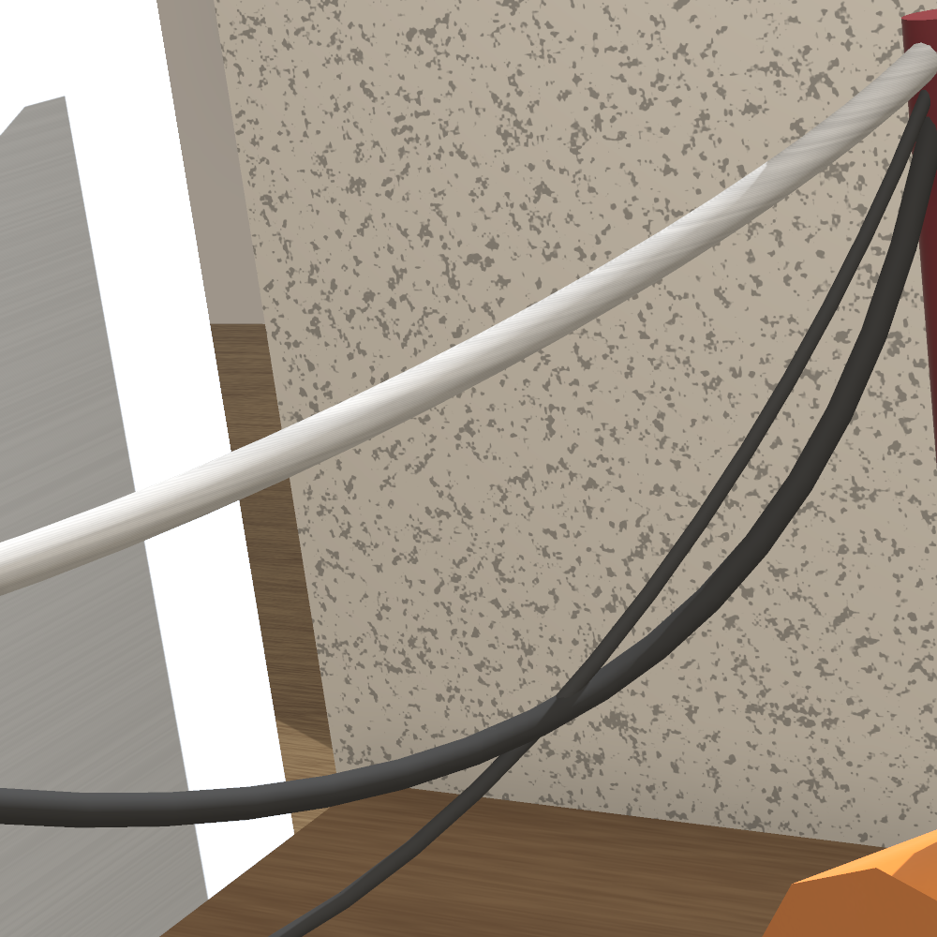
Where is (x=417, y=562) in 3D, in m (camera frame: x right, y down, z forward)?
(-0.019, 0.034, 0.855)

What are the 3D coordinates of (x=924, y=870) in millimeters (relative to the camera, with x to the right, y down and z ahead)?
(62, 54, 317)

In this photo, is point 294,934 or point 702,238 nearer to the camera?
point 294,934

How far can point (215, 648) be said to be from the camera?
35.68 inches

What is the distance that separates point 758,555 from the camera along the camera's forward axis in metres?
0.501

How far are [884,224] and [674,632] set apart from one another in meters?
0.272

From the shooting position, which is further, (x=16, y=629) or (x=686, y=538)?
(x=16, y=629)

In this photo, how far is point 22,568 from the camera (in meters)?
0.385

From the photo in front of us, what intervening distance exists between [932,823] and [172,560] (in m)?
0.296

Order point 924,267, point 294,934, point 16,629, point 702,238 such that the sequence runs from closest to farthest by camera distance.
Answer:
point 294,934
point 702,238
point 924,267
point 16,629

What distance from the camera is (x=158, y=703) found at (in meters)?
0.878

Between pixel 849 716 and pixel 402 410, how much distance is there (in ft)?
1.274

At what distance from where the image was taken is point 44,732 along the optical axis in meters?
0.824

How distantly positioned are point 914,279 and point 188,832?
0.358m

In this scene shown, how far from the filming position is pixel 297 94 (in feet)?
2.687

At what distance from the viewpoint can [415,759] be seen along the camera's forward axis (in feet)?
1.472

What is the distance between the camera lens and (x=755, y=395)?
0.763m

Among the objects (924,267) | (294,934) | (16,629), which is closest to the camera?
(294,934)

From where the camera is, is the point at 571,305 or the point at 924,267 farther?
the point at 924,267

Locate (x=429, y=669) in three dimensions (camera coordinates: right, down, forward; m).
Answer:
(-0.014, 0.074, 0.868)

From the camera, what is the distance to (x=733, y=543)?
2.575 feet

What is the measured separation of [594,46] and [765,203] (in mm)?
280

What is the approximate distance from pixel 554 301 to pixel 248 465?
77mm
